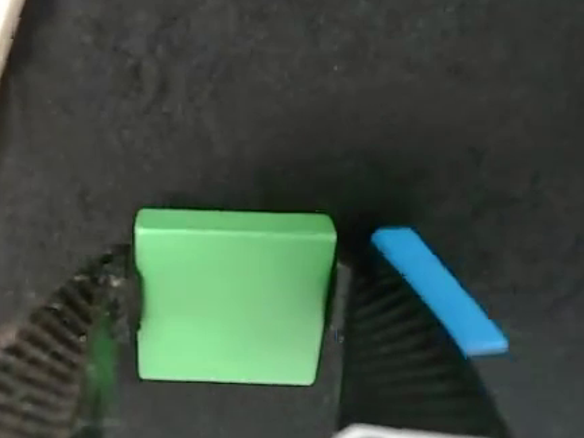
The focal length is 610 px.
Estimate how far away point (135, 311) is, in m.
0.121
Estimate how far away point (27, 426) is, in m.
0.084
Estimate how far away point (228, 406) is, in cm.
15.1
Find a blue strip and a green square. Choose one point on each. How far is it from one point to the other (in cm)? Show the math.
Blue strip: pixel (403, 249), depth ≈ 11.8 cm
Green square: pixel (236, 283), depth ≈ 12.2 cm
Offset in the image plane ≈ 3.3 cm
Depth offset = 12.2 - 11.8 = 0.4 cm
Distance = sqrt(offset in the image plane^2 + depth offset^2) = sqrt(3.3^2 + 0.4^2) = 3.3 cm
